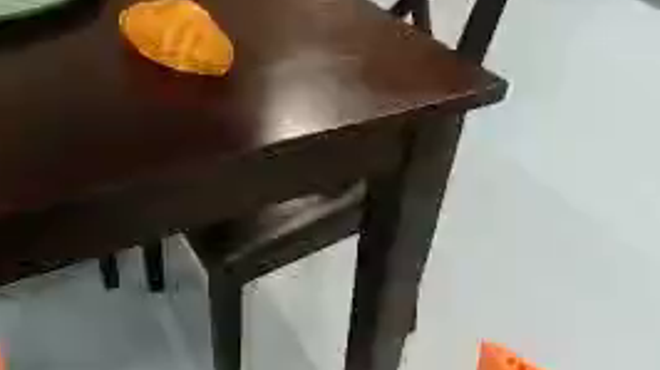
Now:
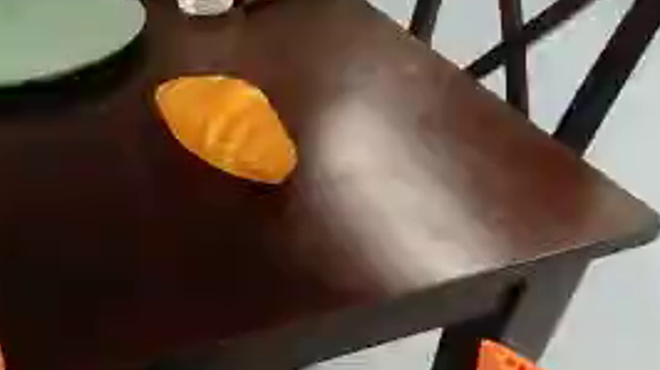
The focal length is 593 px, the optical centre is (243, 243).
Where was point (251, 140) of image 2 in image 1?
[198, 42]
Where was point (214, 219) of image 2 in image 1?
[174, 100]
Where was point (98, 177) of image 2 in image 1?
[78, 80]
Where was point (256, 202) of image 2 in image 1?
[206, 88]
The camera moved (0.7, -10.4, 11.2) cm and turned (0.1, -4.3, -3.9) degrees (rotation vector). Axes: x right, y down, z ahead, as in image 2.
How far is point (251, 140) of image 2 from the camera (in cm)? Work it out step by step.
Match in image 1: (198, 42)
Lens distortion: small
Corrected for the turn = (198, 42) rotated by (-0.1, 4.3, 3.9) degrees = (256, 42)
Parallax in y = 42 - 140 = -98 px
Pixels from centre = 42 - 243 = -201 px
Depth = (focal length * move down - pixels from centre * move ahead) / parallax = (593 * (-10.4) - (-201) * 11.2) / (-98) = (-6167.2 - (-2251.2)) / (-98) = -3916 / (-98) = 40.0 cm
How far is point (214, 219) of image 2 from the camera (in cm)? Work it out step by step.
Match in image 1: (174, 100)
Lens distortion: small
Corrected for the turn = (174, 100) rotated by (-0.1, 4.3, 3.9) degrees = (229, 99)
Parallax in y = 99 - 219 = -120 px
Pixels from centre = 99 - 243 = -144 px
Depth = (focal length * move down - pixels from centre * move ahead) / parallax = (593 * (-10.4) - (-144) * 11.2) / (-120) = (-6167.2 - (-1612.8)) / (-120) = -4554.4 / (-120) = 38.0 cm
